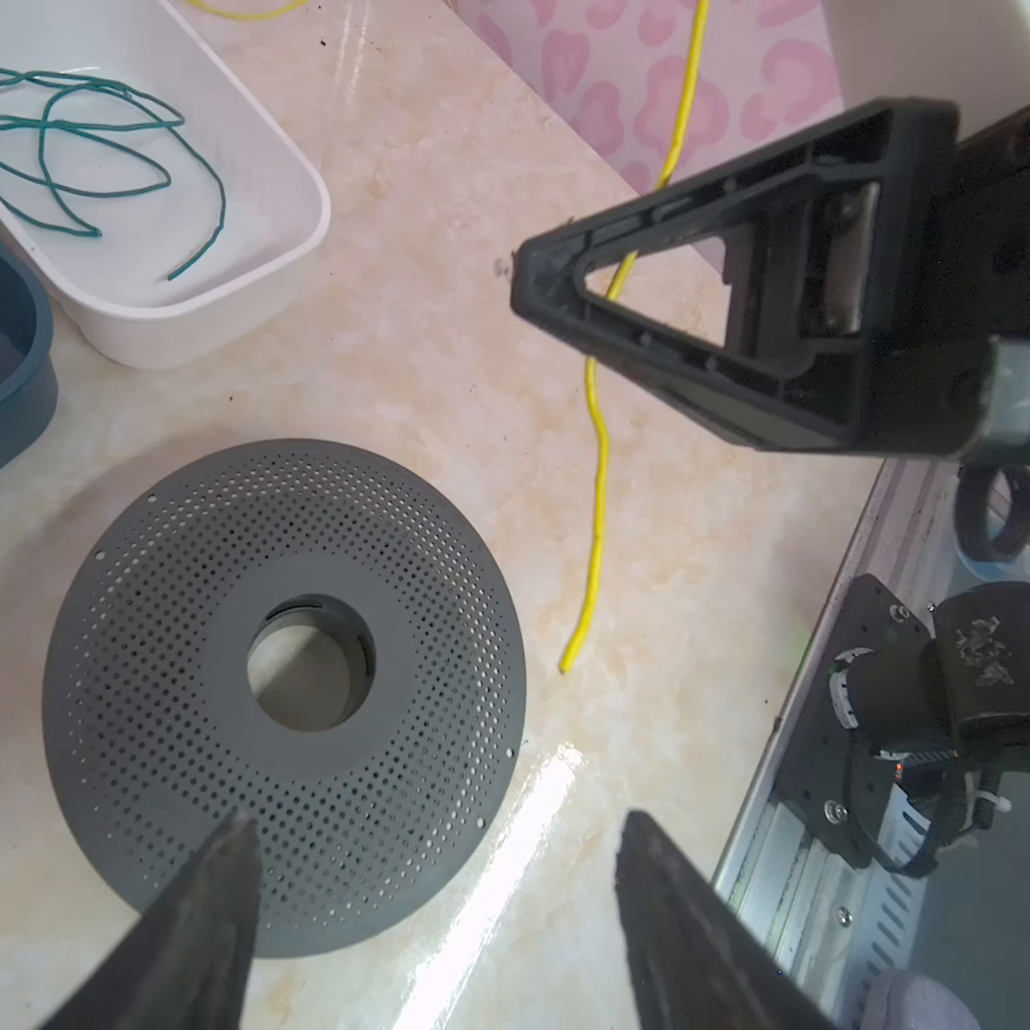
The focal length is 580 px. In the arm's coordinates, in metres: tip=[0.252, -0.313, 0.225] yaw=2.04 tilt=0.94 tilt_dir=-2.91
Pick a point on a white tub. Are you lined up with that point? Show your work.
White tub: at (149, 324)
Going straight down, the gripper lands at: (310, 823)
Offset right in the image ≈ -0.096 m
Offset up in the image ≈ 0.210 m
Image right, in the arm's axes = (cos(yaw), sin(yaw)) = (cos(2.04), sin(2.04)) = (-0.452, 0.892)
Image up, in the arm's axes = (-sin(yaw), cos(yaw)) = (-0.892, -0.452)
Move = offset right * image right + offset up * image up = -0.096 * (-0.452, 0.892) + 0.210 * (-0.892, -0.452) = (-0.144, -0.181) m
Target = tip + move = (0.252, -0.313) + (-0.144, -0.181) = (0.108, -0.494) m
Length of the move = sqrt((-0.144)^2 + (-0.181)^2) = 0.231 m
Lined up (within 0.02 m)? 0.231 >= 0.02, so no
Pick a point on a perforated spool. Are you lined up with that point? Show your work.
Perforated spool: at (372, 799)
Going straight down, the gripper lands at: (310, 823)
Offset right in the image ≈ 0.024 m
Offset up in the image ≈ 0.008 m
Image right, in the arm's axes = (cos(yaw), sin(yaw)) = (cos(2.04), sin(2.04)) = (-0.452, 0.892)
Image up, in the arm's axes = (-sin(yaw), cos(yaw)) = (-0.892, -0.452)
Move = offset right * image right + offset up * image up = 0.024 * (-0.452, 0.892) + 0.008 * (-0.892, -0.452) = (-0.018, 0.018) m
Target = tip + move = (0.252, -0.313) + (-0.018, 0.018) = (0.234, -0.295) m
Length of the move = sqrt((-0.018)^2 + 0.018^2) = 0.025 m
Lined up (within 0.02 m)? 0.025 >= 0.02, so no
